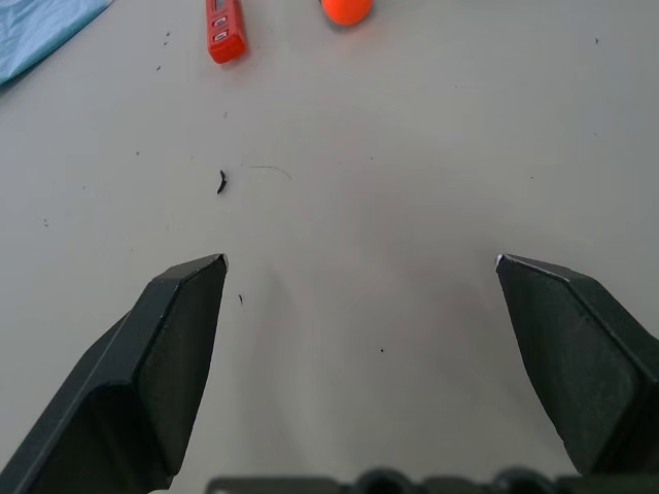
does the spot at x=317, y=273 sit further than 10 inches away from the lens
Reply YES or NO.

NO.

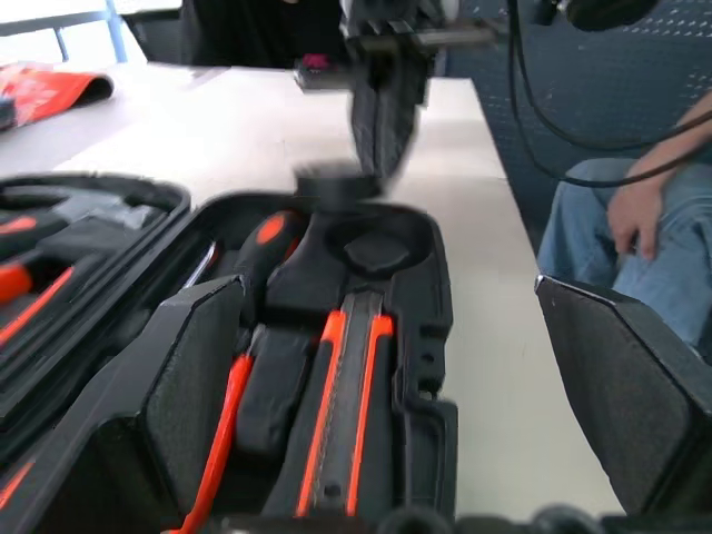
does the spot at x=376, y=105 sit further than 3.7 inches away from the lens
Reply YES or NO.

YES.

